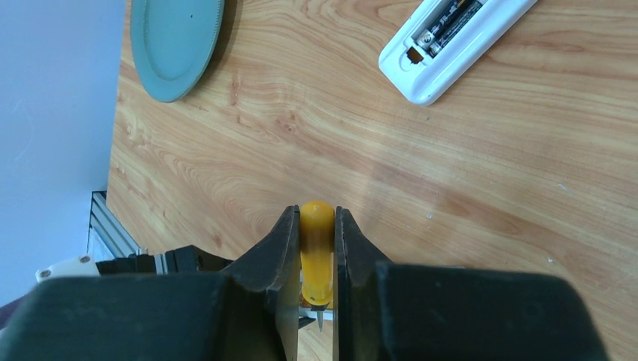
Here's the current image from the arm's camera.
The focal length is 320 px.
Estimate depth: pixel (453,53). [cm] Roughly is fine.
18 centimetres
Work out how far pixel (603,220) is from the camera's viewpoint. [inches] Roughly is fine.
6 inches
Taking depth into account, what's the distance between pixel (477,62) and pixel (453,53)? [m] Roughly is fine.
0.02 metres
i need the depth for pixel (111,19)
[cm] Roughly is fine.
54 centimetres
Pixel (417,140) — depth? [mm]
218 millimetres
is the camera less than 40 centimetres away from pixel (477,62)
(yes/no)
yes
